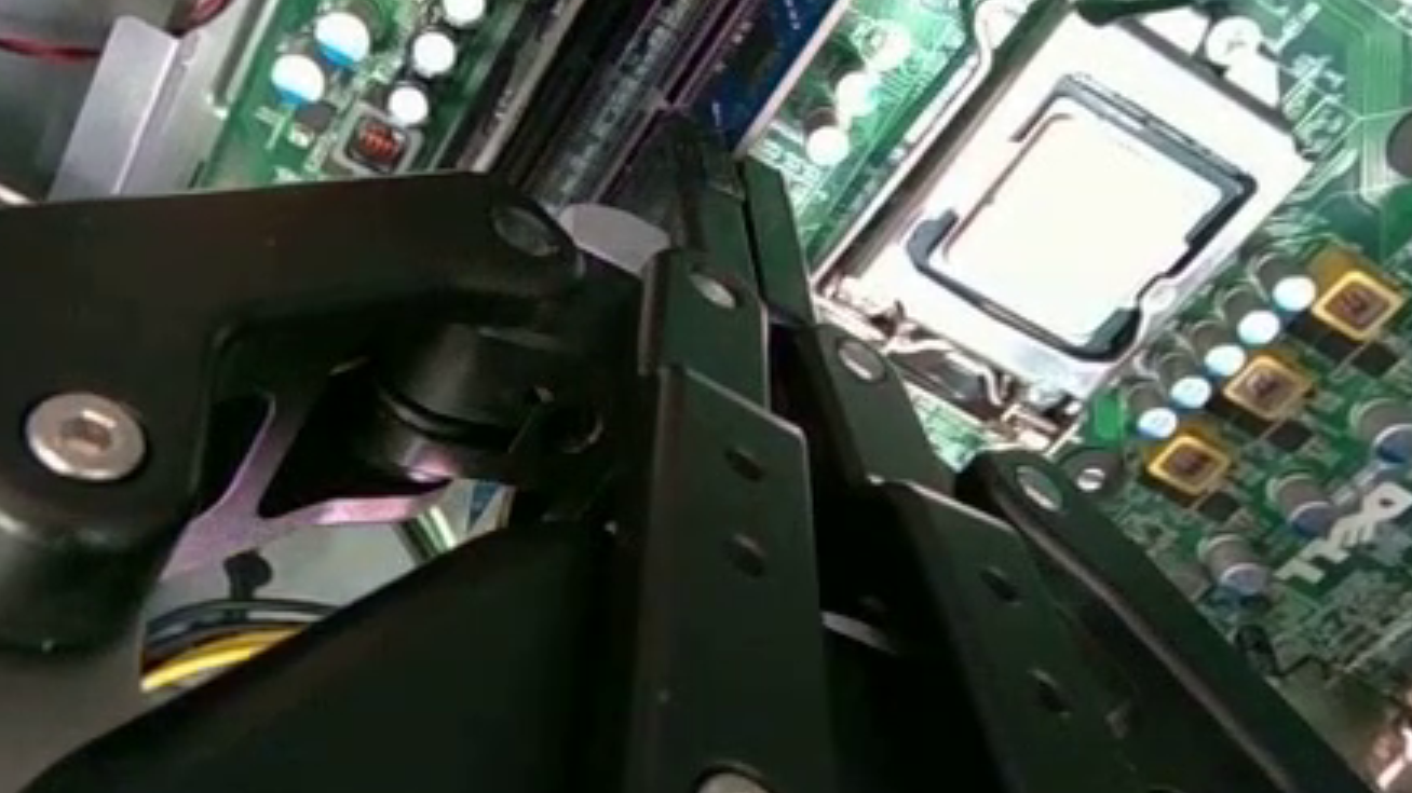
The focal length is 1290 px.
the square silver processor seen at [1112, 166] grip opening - 5.7 centimeters
